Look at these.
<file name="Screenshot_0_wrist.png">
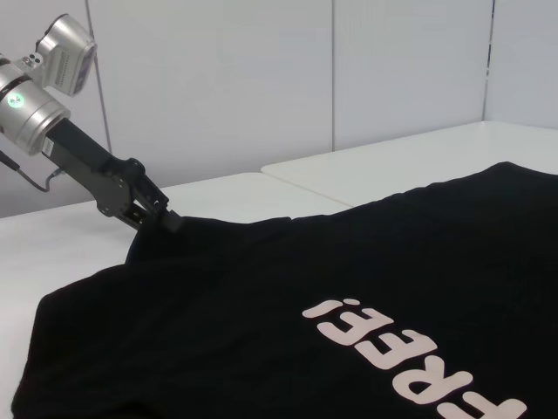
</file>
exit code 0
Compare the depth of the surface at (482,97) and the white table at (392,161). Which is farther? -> The surface at (482,97).
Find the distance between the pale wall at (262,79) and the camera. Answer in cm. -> 87.8 cm.
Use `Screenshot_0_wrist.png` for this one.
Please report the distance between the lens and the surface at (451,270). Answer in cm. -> 49.3 cm.
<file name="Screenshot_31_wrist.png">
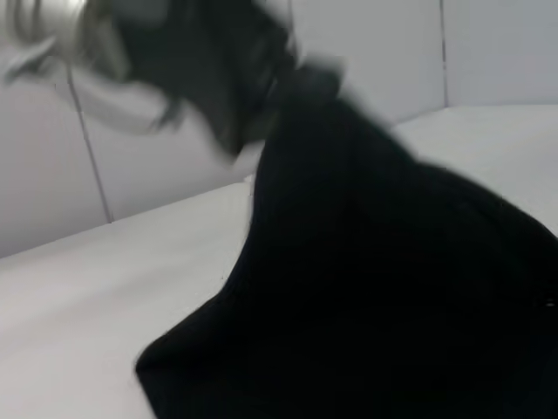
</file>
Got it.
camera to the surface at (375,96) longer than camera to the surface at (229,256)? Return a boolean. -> True
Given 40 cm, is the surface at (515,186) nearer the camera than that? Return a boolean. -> False
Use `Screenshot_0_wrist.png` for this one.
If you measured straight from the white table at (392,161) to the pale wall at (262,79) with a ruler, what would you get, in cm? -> 25.9 cm.
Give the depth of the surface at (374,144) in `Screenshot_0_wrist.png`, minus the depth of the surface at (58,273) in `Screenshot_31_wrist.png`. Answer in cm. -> 41.0 cm.
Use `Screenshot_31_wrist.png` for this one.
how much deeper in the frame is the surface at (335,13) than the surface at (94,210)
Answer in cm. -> 17.2 cm.
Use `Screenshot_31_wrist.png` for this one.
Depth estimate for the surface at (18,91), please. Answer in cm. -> 74.8 cm.
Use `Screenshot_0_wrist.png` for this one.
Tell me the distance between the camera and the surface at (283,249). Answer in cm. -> 54.4 cm.
